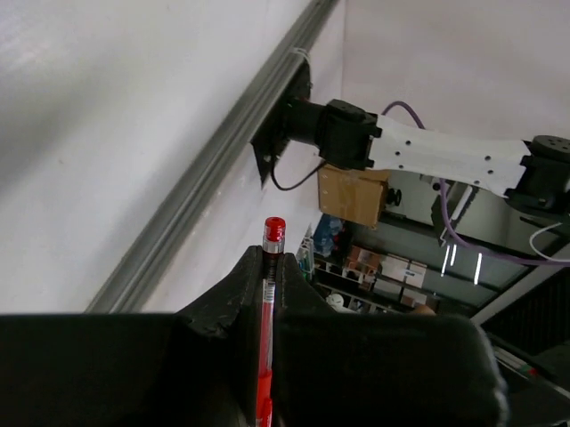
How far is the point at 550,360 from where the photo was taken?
21.8 cm

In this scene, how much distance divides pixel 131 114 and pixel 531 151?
0.460 m

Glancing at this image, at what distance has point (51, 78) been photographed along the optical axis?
20.4 centimetres

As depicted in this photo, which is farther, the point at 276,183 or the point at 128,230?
the point at 276,183

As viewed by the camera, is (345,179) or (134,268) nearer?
(134,268)

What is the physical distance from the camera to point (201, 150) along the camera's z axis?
37.7cm

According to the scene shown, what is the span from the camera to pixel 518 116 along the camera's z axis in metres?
0.681

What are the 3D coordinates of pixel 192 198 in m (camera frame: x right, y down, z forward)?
(-0.104, -0.020, 0.394)

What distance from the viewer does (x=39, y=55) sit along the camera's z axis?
0.639ft

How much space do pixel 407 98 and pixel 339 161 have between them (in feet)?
1.213

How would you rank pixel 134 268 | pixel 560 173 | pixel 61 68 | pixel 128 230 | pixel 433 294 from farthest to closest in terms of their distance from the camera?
pixel 433 294 → pixel 560 173 → pixel 134 268 → pixel 128 230 → pixel 61 68

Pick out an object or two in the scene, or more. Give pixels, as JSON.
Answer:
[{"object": "thin red pen", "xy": [270, 267]}]

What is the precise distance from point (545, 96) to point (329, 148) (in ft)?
1.474

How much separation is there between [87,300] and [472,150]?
46.2 centimetres

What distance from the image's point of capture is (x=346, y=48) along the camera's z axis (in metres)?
0.729

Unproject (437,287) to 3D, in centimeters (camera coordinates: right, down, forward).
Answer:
(201.8, 94.1, 460.2)

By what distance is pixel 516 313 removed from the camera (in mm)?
3929

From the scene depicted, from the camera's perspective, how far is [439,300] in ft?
15.174
